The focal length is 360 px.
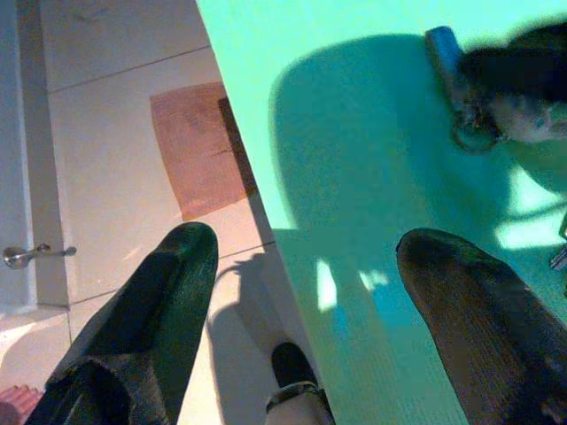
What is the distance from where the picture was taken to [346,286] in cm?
16.9

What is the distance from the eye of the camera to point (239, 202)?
0.82 m

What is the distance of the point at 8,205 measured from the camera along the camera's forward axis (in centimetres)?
69.9

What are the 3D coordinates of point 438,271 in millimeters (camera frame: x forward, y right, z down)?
(82, 34, 13)

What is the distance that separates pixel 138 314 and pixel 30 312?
807 mm

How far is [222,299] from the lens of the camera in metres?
0.77

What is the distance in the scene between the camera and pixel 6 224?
682mm

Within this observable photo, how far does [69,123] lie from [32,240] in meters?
0.32

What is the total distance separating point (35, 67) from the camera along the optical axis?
888 millimetres

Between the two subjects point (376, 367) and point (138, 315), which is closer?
point (138, 315)

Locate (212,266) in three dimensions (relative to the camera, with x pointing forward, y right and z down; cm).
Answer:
(9.9, -2.1, 1.5)

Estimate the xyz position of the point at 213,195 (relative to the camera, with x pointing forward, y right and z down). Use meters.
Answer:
(0.824, -0.171, -0.039)

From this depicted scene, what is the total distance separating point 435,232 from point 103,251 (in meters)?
0.84

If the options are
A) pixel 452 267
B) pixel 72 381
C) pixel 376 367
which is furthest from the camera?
pixel 376 367

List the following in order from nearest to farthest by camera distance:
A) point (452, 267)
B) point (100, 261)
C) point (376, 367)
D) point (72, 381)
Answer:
1. point (72, 381)
2. point (452, 267)
3. point (376, 367)
4. point (100, 261)

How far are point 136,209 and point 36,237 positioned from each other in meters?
0.20

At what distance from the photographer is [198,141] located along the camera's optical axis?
2.816ft

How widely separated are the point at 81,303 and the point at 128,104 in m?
0.48

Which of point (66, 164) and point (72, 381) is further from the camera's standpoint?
point (66, 164)

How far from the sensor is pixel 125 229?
2.671 feet

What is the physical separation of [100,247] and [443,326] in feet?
2.82

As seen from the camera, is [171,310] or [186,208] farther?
[186,208]

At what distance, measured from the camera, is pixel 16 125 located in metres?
0.78
